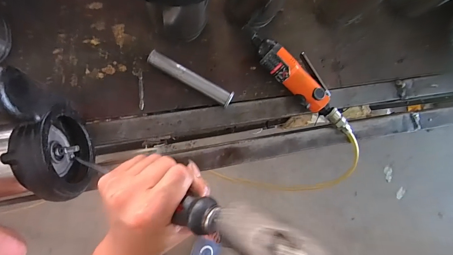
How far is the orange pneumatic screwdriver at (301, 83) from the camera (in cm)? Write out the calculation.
Opposite edges: (252, 36), (352, 131)
True size across the line of sight ≈ 22.5 cm
Size in pixels = √((352 − 252)² + (131 − 36)²) = 138 px
Focal length ≈ 250 px
Depth = focal length × true size ÷ size in pixels = 250 × 22.5 ÷ 138 = 40.8 cm
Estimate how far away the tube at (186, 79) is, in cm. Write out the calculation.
Opposite edges: (149, 53), (230, 101)
True size across the line of sight ≈ 14.7 cm
Size in pixels = √((230 − 149)² + (101 − 53)²) = 94 px
Depth = focal length × true size ÷ size in pixels = 250 × 14.7 ÷ 94 = 39.1 cm
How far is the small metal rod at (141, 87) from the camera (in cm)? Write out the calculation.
Opposite edges: (140, 68), (141, 110)
True size across the line of sight ≈ 6.4 cm
Size in pixels = √((141 − 140)² + (110 − 68)²) = 42 px
Depth = focal length × true size ÷ size in pixels = 250 × 6.4 ÷ 42 = 38.1 cm
